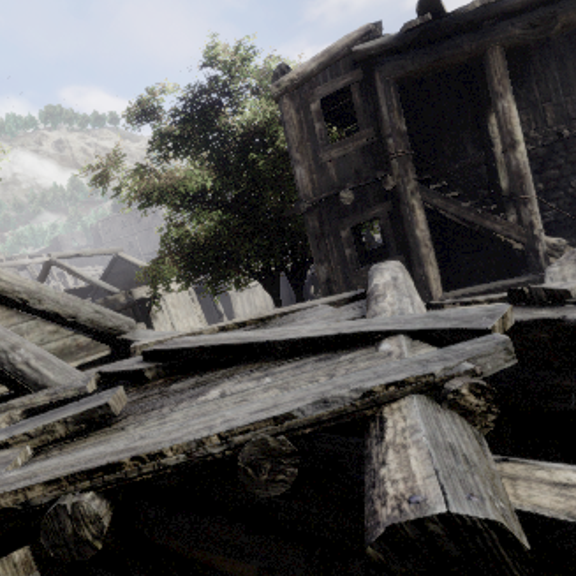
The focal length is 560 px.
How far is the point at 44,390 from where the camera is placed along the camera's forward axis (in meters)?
4.22

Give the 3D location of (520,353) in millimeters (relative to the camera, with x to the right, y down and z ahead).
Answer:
(1752, 507, 4277)

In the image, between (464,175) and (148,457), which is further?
(464,175)

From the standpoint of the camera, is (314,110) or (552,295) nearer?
(552,295)

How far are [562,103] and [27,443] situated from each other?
14873 mm

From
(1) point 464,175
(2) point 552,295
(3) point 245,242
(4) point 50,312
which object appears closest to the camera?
(2) point 552,295

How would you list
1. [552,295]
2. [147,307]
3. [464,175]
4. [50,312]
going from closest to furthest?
[552,295] → [50,312] → [464,175] → [147,307]

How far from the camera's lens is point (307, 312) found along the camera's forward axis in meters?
5.35

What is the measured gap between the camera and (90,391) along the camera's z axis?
12.9ft

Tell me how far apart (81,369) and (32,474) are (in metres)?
6.26

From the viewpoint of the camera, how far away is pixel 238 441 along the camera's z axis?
2.03 meters

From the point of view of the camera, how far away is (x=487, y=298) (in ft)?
16.6

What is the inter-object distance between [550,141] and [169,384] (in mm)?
13532

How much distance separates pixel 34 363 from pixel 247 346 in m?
2.25

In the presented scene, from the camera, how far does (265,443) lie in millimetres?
2024

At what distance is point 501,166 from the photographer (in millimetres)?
14531

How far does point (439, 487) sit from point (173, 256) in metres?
18.1

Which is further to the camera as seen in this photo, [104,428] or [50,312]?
[50,312]

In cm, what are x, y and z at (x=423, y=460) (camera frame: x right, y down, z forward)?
(40, 51, 160)

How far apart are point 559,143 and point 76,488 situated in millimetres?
14978

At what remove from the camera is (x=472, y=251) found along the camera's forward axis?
14.9 m

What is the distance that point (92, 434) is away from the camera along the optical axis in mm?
2744

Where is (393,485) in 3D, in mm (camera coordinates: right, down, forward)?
(302, 562, 1546)
